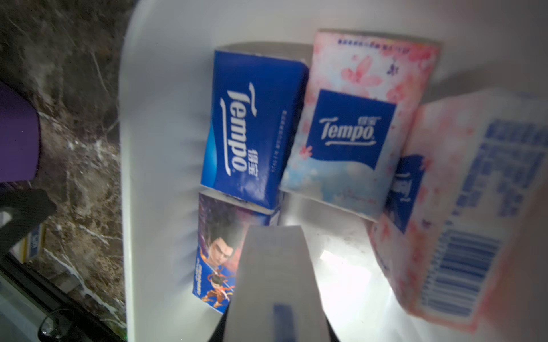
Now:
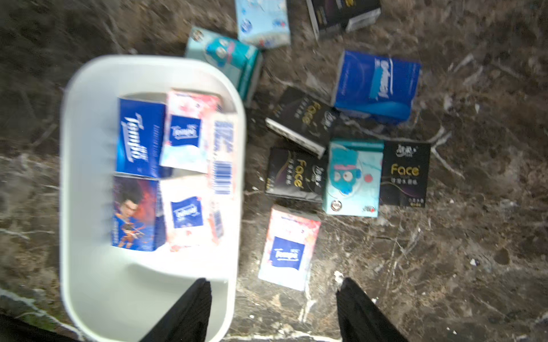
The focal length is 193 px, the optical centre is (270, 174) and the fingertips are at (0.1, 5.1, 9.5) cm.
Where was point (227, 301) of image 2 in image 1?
out of view
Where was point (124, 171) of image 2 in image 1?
[214, 187]
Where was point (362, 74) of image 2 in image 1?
out of view
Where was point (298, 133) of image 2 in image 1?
out of view
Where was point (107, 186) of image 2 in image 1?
[190, 208]
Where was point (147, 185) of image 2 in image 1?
[252, 221]
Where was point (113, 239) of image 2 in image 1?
[196, 288]
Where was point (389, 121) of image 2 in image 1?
out of view
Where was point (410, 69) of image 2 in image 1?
out of view
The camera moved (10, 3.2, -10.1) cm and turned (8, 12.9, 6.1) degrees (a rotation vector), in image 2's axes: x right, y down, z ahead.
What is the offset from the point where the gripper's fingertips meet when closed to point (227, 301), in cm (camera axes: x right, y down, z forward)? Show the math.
In image 1: out of view, so can't triangulate
Depth ≈ 18.1 cm
Right of the camera ≈ -4.1 cm
Down from the camera ≈ 11.1 cm
From the fingertips = (right, down, depth) - fingertips = (-4.1, 11.1, 18.1) - (0.1, 5.1, 9.5) = (-4.2, 6.0, 8.6) cm
Between the fingers? no
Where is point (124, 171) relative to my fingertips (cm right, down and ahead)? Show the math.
In image 1: (214, 187)
Lens distortion: small
With the camera's turn undone = (214, 187) rotated by (-8, -12.9, -6.1) degrees = (164, 226)
Shift in y = 226 - 171 = 55 px
Pixels from centre = 226 - 174 = 52 px
Depth = (focal length · move down - pixels from centre · move ahead) / shift = (193 · 3.2 - 52 · (-10.1)) / 55 = (617.6 - (-525.2)) / 55 = 1142.8 / 55 = 20.8 cm
Right of the camera = (x - centre x) · depth / focal length = (124 - 270) · 20.8 / 193 = -15.7 cm
Down from the camera = (y - centre y) · depth / focal length = (171 - 174) · 20.8 / 193 = -0.3 cm
From the fingertips = (right, down, depth) - fingertips = (-15.7, -0.3, 20.8) - (0.1, 5.1, 9.5) = (-15.8, -5.4, 11.3) cm
Between the fingers? no
